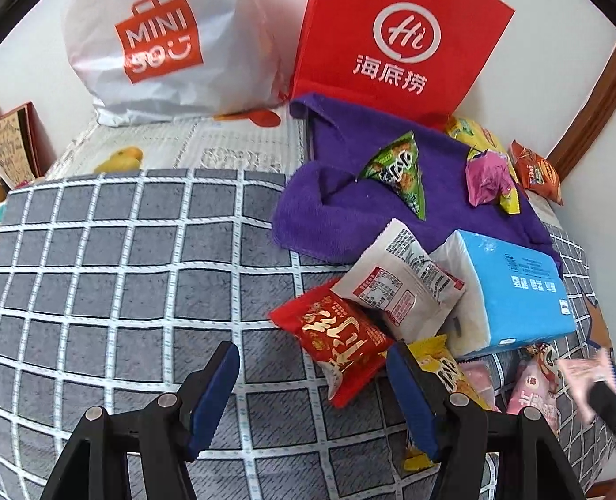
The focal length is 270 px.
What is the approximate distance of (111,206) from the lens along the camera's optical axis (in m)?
0.175

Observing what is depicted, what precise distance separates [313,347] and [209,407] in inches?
3.06

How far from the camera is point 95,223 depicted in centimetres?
16.6

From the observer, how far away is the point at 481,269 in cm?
15.5

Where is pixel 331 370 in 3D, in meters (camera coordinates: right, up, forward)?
(0.013, -0.064, 0.134)

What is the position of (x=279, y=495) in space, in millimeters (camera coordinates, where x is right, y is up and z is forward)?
(-16, -130, 100)

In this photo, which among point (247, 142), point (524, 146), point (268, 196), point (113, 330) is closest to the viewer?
point (113, 330)

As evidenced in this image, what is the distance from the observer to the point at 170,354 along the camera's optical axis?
0.136 metres

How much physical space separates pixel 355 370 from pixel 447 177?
0.942 ft

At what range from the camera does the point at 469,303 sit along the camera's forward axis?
15.4 cm

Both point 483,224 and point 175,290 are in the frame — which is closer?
point 175,290

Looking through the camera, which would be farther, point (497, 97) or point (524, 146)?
point (524, 146)

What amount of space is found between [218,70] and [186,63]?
37 mm

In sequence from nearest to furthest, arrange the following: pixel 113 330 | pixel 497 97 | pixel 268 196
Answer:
pixel 113 330
pixel 268 196
pixel 497 97

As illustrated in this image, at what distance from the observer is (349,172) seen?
0.812ft

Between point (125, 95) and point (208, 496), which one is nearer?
point (208, 496)

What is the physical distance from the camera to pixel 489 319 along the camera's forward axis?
136mm

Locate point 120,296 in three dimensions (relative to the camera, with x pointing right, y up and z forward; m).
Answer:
(-0.125, -0.027, 0.147)

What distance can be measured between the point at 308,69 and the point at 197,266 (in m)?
0.265

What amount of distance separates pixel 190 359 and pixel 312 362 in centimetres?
7.3

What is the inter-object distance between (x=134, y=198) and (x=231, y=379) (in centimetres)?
16.8

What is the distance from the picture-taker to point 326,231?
180 mm

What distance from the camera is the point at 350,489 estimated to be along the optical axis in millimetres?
108
